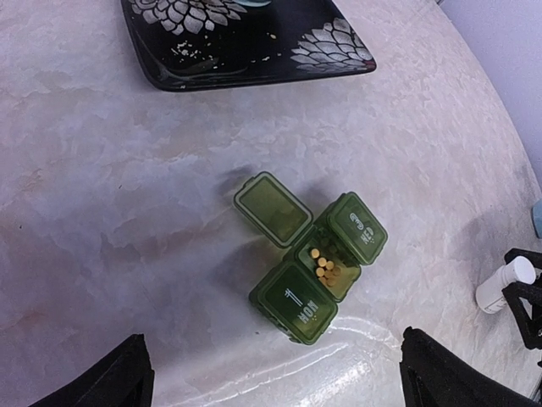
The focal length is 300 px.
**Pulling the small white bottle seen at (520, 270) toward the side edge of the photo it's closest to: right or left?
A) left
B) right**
B

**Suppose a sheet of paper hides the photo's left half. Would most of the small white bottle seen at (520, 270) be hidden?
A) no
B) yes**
A

